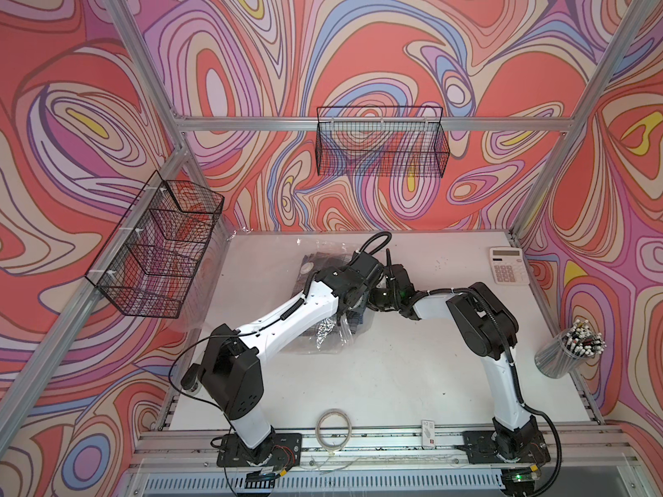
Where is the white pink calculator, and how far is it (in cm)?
(508, 264), 109.2 cm
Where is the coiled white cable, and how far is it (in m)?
(330, 448), 0.744 m
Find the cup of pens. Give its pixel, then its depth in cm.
(572, 346), 74.2 cm
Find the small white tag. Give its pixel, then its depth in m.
(427, 427), 0.769 m
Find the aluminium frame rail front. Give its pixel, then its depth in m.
(425, 462), 0.731 m
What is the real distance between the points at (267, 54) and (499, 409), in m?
1.03
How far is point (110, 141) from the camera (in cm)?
68.8
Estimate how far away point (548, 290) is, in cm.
106.5
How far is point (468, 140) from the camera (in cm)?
98.1
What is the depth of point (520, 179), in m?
1.09
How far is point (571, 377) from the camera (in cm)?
86.7
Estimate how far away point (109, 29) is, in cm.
70.8
